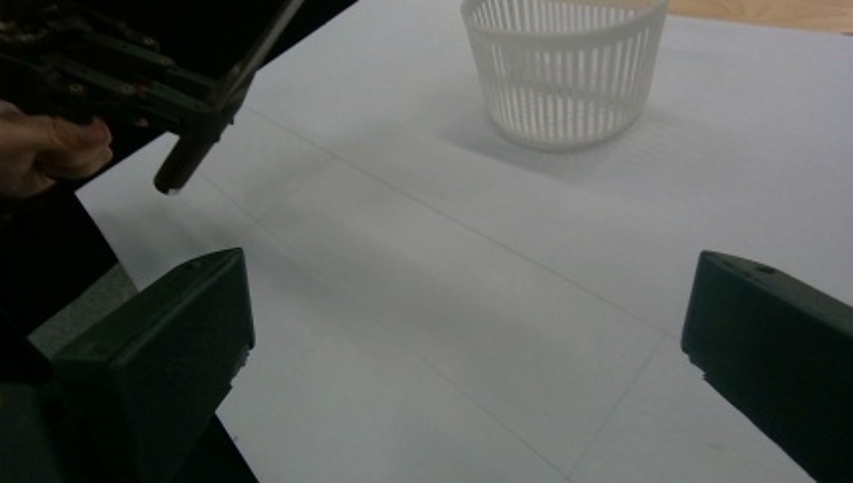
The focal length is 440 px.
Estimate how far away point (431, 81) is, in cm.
44.6
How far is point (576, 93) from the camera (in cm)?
29.2
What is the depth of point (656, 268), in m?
0.256
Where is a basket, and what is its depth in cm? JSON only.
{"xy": [564, 51], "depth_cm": 26.9}
